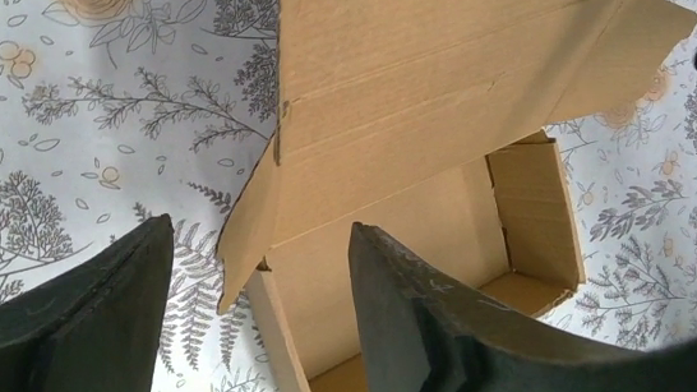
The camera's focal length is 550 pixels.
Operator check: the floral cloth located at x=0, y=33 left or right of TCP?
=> left
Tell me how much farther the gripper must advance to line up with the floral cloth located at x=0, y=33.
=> around 0.122m
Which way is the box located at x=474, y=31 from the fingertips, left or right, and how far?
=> right: 0.077m
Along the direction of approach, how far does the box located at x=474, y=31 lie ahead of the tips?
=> around 0.084m
